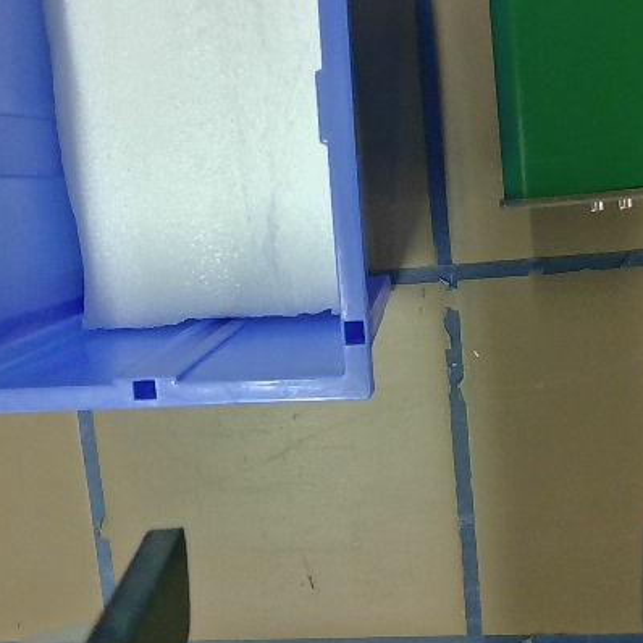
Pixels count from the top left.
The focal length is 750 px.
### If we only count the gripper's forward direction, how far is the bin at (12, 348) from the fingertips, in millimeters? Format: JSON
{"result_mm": 220}

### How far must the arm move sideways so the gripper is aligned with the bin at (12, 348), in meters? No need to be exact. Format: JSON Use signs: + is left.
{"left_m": 0.19}

